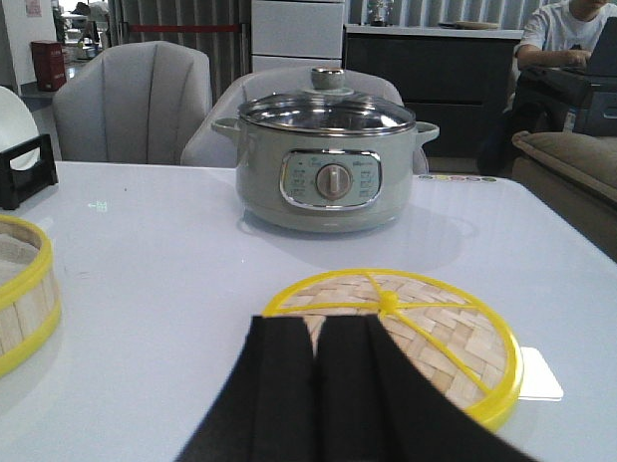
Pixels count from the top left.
Not the pixel distance, the real one: how far is the spot at pixel column 493, row 419 from the spot at pixel column 249, row 94? Tell me briefly.
=> roughly 822 mm
What is the depth value of the spot at pixel column 66, row 145? Tell me briefly.
=> Roughly 1480 mm from the viewpoint.
is the spot at pixel column 447, row 351 closer than 590 mm to the camera
=> Yes.
Camera distance of the spot at pixel column 379, row 403? Tell me briefly.
=> It's 87 mm away.
